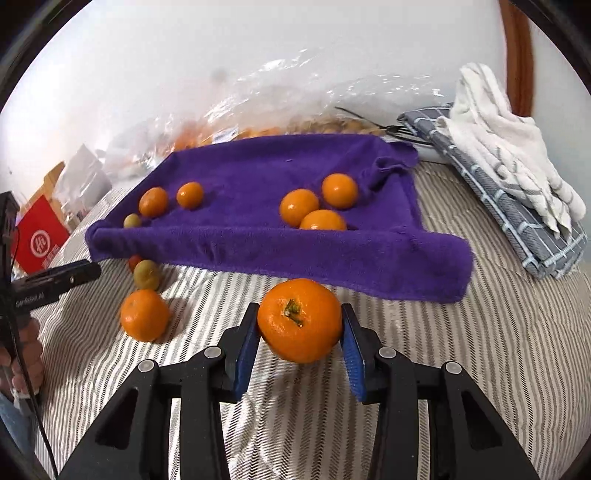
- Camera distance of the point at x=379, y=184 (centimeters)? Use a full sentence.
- The camera sees the point at x=379, y=184 at a depth of 20.6 centimeters.
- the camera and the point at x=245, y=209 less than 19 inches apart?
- yes
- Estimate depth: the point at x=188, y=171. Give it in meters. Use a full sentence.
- The camera sees the point at x=188, y=171 at a depth of 0.314 meters.
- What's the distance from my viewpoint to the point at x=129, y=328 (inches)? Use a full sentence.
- The estimated depth of the point at x=129, y=328 from the camera is 4.6 inches.
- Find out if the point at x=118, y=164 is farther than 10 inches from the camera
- yes
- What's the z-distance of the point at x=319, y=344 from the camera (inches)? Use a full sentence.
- From the lens, the point at x=319, y=344 is about 3.7 inches away.
